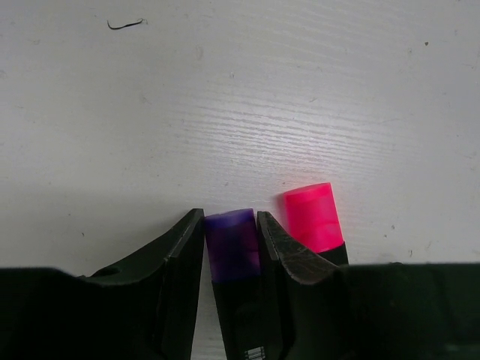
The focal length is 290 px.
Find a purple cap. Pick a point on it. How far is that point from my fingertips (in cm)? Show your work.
Where the fingertips would meet: pixel (230, 216), depth ≈ 14.9 cm
Purple cap: pixel (230, 232), depth ≈ 13.9 cm
Forward = object depth − fingertip depth = 13.9 − 14.9 = -1.0 cm
Right of the fingertips ≈ 0.0 cm
Down from the fingertips ≈ 0.6 cm
Straight-line distance = √(forward² + right² + down²) = √((-1.0)² + 0.0² + 0.6²) = 1.2 cm
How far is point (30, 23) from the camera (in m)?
0.14
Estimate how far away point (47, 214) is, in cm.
14.3
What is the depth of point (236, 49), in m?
0.16
